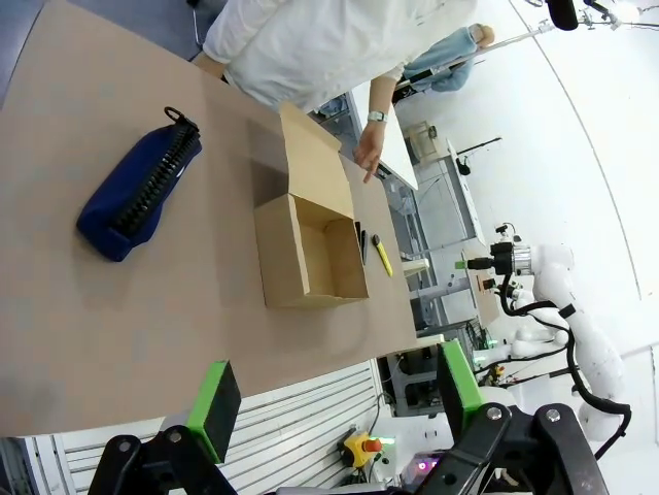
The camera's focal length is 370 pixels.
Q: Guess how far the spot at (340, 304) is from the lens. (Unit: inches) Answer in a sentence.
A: The spot at (340, 304) sits 31.4 in from the camera.
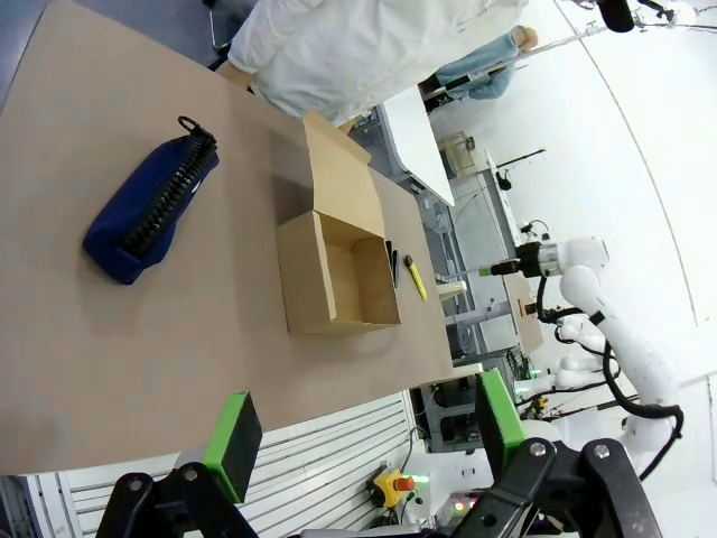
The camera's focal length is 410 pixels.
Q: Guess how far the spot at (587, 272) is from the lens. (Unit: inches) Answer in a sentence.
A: The spot at (587, 272) sits 34.4 in from the camera.
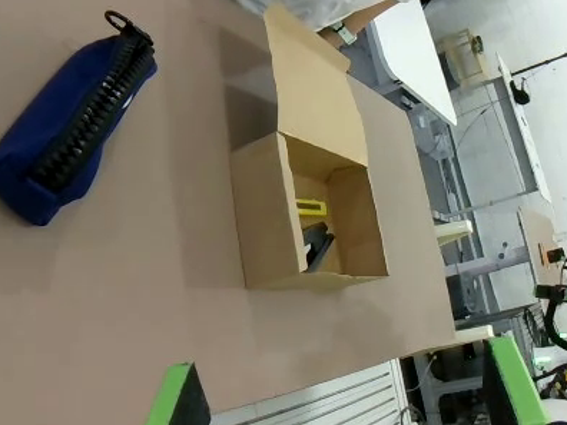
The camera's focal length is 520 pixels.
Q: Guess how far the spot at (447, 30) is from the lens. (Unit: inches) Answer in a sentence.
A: The spot at (447, 30) sits 185.2 in from the camera.
